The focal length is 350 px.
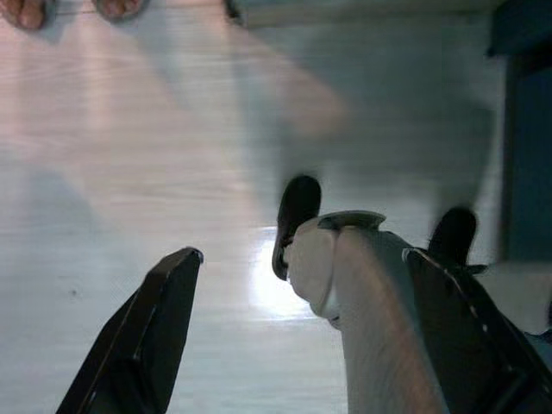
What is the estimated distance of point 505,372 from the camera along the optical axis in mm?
66

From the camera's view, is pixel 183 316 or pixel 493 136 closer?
pixel 183 316

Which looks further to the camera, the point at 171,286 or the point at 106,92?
the point at 106,92

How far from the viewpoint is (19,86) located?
0.570 metres

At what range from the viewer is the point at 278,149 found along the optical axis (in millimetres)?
599

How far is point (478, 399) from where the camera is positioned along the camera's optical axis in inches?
2.88

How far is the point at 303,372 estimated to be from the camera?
0.652 meters

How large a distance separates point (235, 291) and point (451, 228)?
38.6 cm

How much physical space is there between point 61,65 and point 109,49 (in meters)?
0.083

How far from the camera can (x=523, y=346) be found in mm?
70

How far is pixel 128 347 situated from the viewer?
0.223ft

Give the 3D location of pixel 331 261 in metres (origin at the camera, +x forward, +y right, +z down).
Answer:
(0.260, 0.039, 0.041)

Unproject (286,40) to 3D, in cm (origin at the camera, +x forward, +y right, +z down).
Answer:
(57.0, 1.3, -26.9)

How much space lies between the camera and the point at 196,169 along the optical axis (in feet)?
1.916

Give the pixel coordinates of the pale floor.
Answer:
(130, 155)

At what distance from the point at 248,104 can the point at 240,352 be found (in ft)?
1.451

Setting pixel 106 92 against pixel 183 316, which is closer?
pixel 183 316
